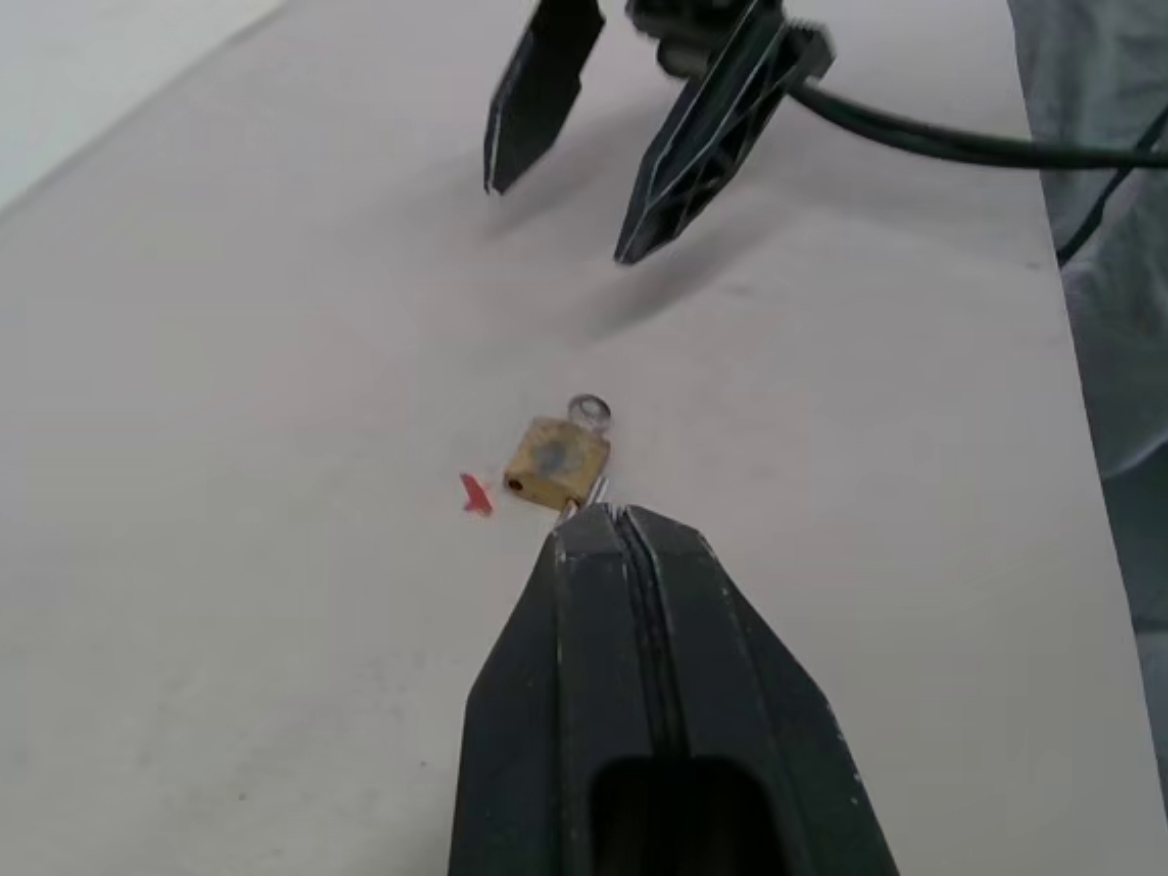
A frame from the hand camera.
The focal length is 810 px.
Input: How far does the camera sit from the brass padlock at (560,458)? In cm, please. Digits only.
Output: 20.5
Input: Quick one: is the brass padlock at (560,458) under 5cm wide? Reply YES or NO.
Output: YES
